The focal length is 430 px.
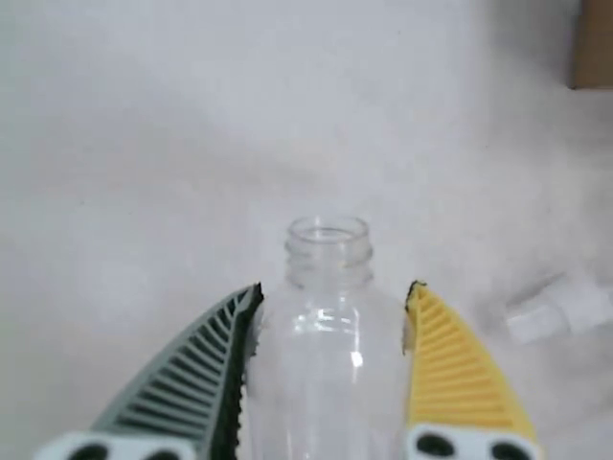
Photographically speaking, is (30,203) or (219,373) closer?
(219,373)

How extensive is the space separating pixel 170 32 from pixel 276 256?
0.102m

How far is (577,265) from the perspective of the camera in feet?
0.608

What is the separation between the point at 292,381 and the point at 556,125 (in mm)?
147

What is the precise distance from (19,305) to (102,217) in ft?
0.214

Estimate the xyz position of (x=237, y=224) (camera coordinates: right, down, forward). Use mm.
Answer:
(-31, -3, 191)

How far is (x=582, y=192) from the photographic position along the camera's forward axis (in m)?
0.179

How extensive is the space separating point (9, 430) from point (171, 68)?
20.9 centimetres

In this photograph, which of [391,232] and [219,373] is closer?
[219,373]

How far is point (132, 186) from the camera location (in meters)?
0.190

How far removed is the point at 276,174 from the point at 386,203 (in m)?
0.049

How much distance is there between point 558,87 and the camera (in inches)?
6.76

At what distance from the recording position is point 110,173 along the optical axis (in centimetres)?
19.0

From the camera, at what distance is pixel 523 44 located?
169 millimetres

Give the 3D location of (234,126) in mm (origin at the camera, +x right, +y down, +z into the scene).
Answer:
(-31, -44, 181)

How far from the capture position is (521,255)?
0.185 meters

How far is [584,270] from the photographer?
0.609 ft

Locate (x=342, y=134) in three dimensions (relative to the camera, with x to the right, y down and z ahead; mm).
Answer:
(14, -40, 179)

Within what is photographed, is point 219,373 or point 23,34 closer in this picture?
point 219,373

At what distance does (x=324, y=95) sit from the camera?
17.7 centimetres
